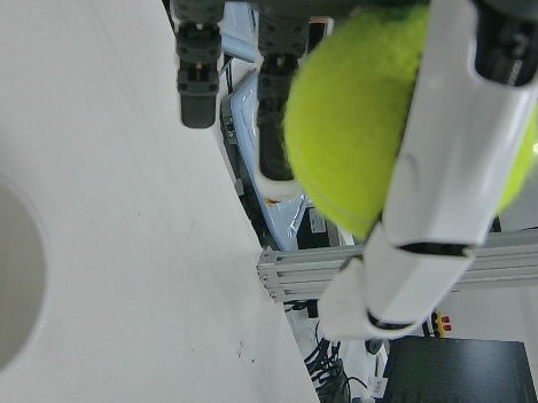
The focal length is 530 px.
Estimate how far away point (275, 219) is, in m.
0.900
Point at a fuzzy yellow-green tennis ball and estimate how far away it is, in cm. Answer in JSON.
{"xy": [347, 111], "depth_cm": 10.7}
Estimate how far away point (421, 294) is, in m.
0.105
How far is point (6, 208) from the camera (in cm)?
26.0
